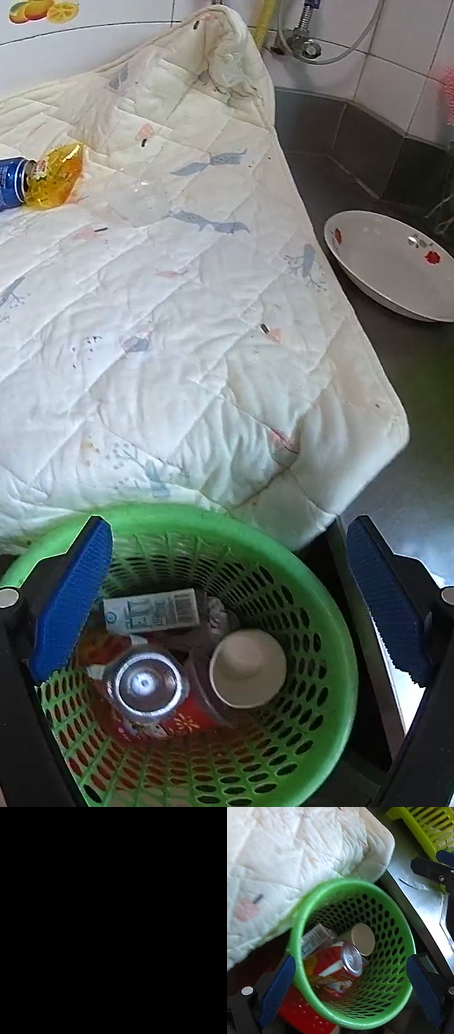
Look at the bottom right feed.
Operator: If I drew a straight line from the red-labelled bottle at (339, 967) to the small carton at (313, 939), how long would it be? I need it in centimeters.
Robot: Just about 13.6 cm.
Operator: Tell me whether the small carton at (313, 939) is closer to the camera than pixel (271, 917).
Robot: no
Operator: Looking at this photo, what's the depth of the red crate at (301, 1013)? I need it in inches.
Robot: 16.1 in.
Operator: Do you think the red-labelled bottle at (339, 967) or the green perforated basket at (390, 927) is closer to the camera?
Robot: The nearer one is the red-labelled bottle.
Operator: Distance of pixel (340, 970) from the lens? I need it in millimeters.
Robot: 276 mm or so.
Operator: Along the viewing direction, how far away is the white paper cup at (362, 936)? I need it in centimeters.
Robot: It's 39.0 cm away.
